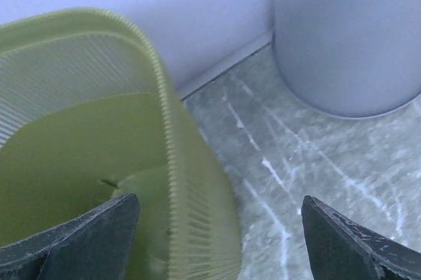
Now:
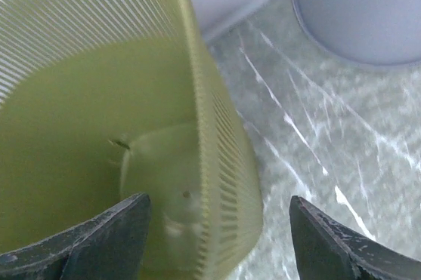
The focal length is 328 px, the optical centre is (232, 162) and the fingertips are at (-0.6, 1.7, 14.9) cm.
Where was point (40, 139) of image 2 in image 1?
[34, 181]
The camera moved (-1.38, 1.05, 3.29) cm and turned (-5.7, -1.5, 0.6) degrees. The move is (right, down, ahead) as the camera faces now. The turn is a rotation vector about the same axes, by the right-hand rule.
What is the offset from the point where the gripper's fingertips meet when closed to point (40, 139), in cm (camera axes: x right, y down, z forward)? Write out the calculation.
Match in image 1: (34, 181)
Lens distortion: small, but there's too little parallax to triangulate reliably
Estimated depth ≈ 32.5 cm
Right of the camera ≈ -19.3 cm
Down from the camera ≈ -2.4 cm
Offset = (right, down, depth) - fingertips = (-19.3, -2.4, 32.5) - (-0.6, 1.7, 14.9) = (-18.7, -4.1, 17.6) cm
Between the fingers? no
